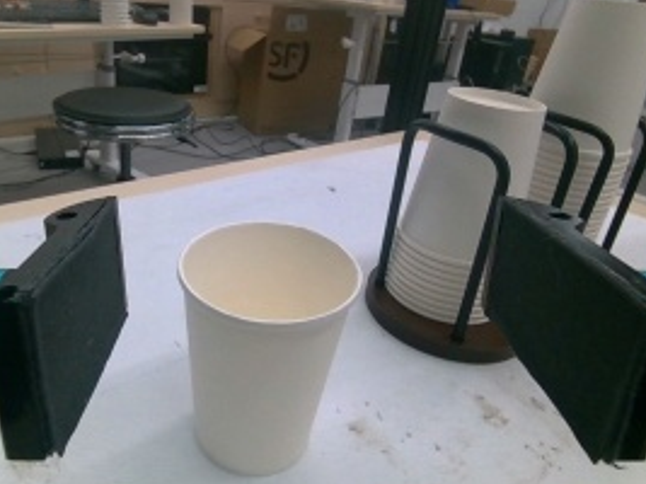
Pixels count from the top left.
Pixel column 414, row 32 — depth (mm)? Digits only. 1452
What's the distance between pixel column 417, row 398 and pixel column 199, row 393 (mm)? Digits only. 128
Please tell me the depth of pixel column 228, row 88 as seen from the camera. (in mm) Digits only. 2904
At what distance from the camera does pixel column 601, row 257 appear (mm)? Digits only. 83
